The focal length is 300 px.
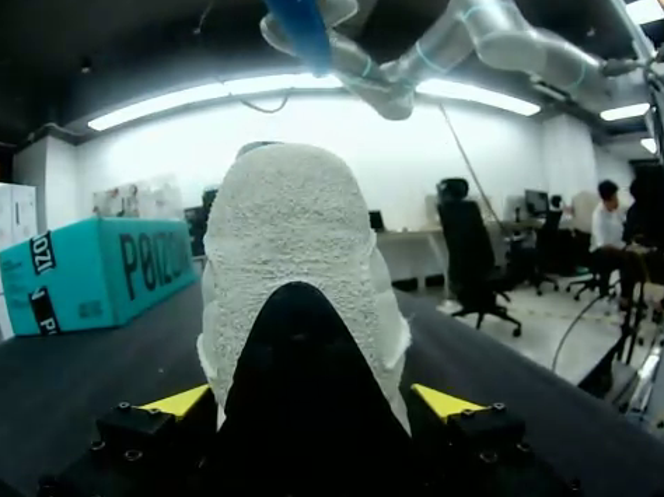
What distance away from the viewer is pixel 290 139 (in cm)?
314.7

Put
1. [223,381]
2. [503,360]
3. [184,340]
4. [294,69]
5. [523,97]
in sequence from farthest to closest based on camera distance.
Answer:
[523,97]
[294,69]
[184,340]
[503,360]
[223,381]

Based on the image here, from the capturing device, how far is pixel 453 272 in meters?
1.964

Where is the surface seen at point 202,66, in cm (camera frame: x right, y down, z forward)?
(-136.1, -206.5, 259.3)

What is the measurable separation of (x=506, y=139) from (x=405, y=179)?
6.319ft

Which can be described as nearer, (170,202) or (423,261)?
(170,202)

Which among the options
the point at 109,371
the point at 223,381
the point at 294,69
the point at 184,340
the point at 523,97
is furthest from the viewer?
the point at 523,97

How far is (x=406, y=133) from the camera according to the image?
132.57 inches

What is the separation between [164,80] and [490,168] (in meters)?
4.193

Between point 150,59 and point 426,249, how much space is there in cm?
404.1

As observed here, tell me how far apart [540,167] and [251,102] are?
13.966 feet

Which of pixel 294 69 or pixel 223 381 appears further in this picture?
pixel 294 69

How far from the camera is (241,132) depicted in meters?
3.060

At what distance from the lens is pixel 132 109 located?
245.9 cm

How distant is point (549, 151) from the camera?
366.3cm

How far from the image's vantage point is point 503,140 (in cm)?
362.0

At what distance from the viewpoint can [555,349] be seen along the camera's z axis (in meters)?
1.457

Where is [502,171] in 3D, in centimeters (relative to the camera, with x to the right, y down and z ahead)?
(241.0, -115.4, 362.1)

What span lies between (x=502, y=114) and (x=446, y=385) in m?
4.797

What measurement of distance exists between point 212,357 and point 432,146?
3821 mm

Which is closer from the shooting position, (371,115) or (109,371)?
(109,371)

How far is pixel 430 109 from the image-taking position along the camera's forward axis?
3421 mm

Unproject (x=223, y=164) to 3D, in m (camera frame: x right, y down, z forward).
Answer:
(-1.173, -0.953, 3.026)
